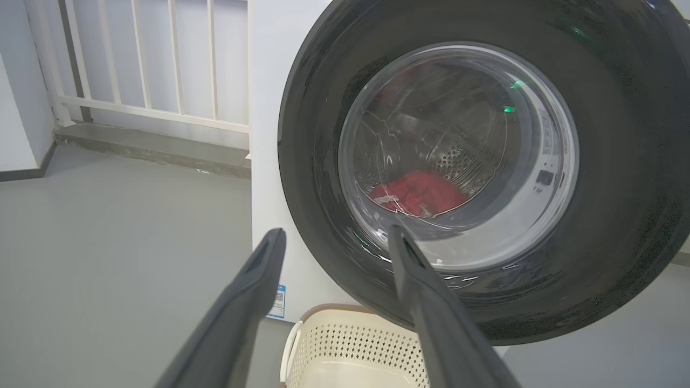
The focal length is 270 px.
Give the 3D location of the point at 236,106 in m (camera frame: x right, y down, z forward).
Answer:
(-0.426, -0.321, 1.040)

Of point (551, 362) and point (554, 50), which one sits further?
point (551, 362)

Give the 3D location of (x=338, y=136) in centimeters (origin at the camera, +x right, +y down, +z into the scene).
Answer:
(-0.8, -7.7, 39.9)

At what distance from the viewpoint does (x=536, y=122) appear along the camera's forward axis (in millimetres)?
365

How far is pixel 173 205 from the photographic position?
95.8cm

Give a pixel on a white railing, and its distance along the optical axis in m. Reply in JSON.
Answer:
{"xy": [177, 64], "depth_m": 0.972}

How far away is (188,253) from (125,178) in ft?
2.058

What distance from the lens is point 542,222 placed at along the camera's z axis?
1.368 ft

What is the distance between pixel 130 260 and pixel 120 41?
2.890 feet

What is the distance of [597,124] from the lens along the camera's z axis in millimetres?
311

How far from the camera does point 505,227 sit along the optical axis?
439 mm

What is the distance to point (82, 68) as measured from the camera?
41.34 inches

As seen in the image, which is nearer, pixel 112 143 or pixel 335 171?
pixel 335 171

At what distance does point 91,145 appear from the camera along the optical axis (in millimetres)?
1170

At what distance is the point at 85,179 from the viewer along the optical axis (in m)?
1.029

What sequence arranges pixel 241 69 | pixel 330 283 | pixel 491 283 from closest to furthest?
pixel 491 283, pixel 330 283, pixel 241 69

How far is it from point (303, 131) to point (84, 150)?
5.005ft

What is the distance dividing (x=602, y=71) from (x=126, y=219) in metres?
1.172
